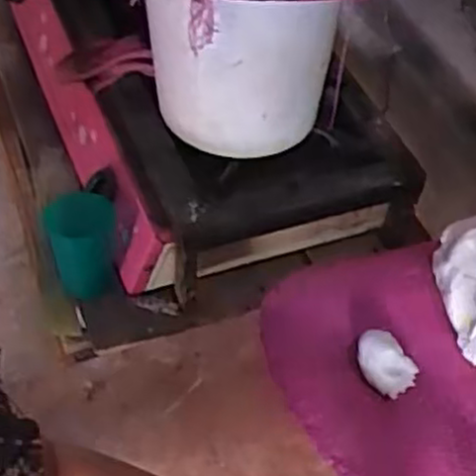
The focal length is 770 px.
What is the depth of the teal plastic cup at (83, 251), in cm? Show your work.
Opposite edges: (78, 190), (78, 299)
Real span ~ 12.8 cm
Span in the image = 299 - 190 = 109 px
Depth = focal length * real span / span in the image = 770 * 12.8 / 109 = 90.4 cm
